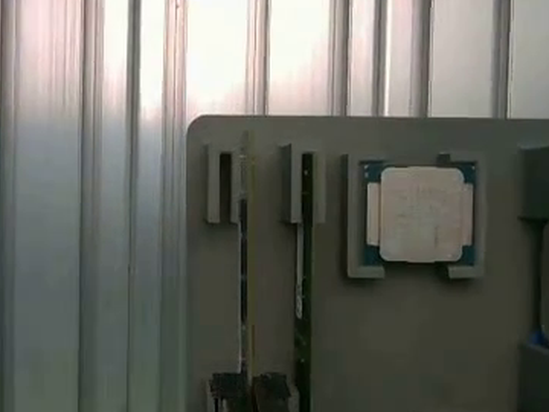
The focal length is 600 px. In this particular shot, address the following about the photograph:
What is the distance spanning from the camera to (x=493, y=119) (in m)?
0.303

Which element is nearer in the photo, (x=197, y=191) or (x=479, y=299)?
(x=197, y=191)

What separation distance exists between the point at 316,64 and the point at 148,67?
3.20 inches

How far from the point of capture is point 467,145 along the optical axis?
300 millimetres

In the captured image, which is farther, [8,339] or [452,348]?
[452,348]

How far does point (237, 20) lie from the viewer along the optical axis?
0.291m

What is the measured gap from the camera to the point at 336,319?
0.950ft

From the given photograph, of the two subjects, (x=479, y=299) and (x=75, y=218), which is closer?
(x=75, y=218)

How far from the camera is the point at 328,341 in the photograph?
289mm

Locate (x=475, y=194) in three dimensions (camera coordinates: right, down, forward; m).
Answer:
(0.091, -0.005, 0.289)

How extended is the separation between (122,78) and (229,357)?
0.467ft

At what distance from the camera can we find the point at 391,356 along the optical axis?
0.294 m

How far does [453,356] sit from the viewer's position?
299 mm

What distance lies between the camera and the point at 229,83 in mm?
290

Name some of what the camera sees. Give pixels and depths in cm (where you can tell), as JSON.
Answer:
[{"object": "grey tray", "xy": [385, 341], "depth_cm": 29.4}, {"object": "ram", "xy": [243, 281]}, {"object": "processor", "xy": [423, 215], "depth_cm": 28.3}]

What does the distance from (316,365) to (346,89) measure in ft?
0.438

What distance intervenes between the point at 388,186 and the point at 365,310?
0.060 m

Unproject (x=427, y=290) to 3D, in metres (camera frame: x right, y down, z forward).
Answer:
(0.072, 0.040, 0.296)
